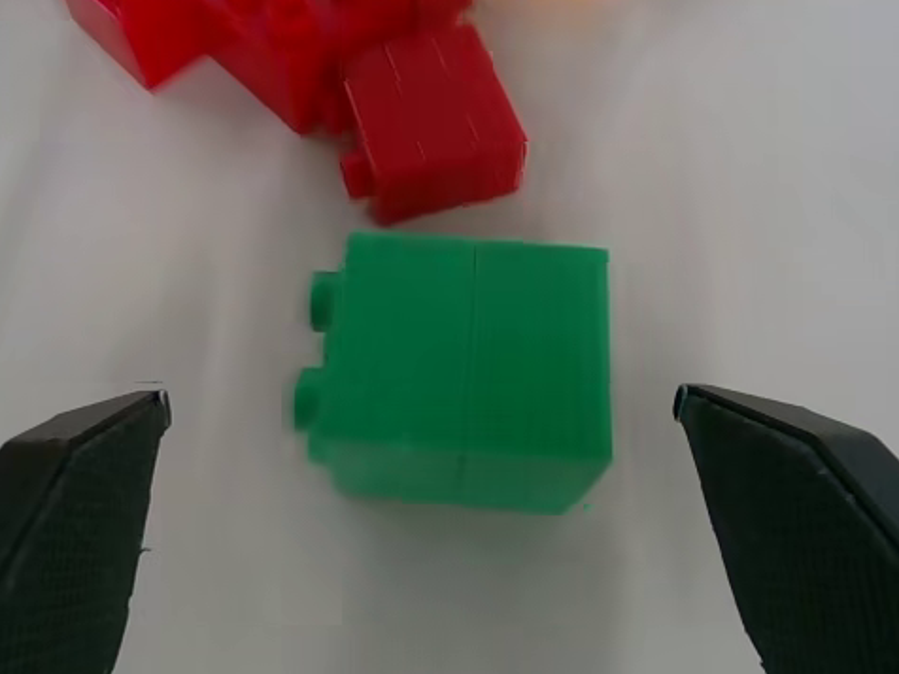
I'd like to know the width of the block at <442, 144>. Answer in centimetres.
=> around 3 cm
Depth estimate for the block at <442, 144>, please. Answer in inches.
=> around 5 in
